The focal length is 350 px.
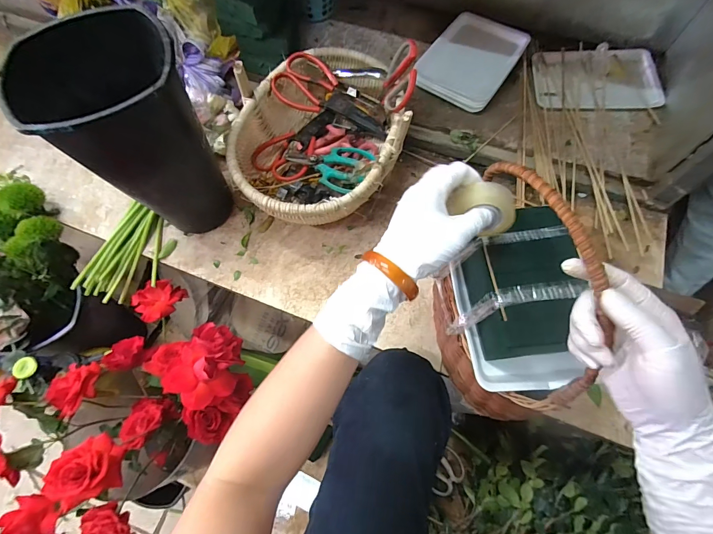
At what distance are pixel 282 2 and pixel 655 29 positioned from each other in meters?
0.840

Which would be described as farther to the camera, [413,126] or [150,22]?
[413,126]

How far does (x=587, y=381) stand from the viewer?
328 millimetres

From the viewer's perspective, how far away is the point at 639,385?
0.259m

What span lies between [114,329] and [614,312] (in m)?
1.009

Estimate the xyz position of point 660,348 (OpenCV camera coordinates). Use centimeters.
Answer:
(21.2, 5.7, 24.6)

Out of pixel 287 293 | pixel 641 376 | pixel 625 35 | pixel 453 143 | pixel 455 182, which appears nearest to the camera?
pixel 641 376

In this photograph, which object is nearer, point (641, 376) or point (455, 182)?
point (641, 376)

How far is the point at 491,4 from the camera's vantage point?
0.837 metres

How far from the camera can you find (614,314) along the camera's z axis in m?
0.262

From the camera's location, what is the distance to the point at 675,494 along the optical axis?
0.854 feet

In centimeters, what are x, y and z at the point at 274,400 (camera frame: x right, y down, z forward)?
(-6.5, 10.6, 28.4)

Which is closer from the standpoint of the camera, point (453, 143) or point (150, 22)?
point (150, 22)

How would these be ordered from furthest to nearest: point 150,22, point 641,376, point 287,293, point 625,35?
1. point 625,35
2. point 287,293
3. point 150,22
4. point 641,376

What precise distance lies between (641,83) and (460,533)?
100.7 cm

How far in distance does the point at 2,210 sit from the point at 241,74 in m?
0.494

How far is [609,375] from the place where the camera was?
29.5cm

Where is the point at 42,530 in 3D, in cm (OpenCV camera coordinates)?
(-45.1, 38.0, 51.3)

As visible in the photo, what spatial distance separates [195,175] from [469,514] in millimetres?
882

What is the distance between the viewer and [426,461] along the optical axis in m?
0.456

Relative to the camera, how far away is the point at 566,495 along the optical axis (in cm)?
71.5

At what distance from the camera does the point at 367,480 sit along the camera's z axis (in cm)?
42.7

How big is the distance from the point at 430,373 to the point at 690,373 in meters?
0.290
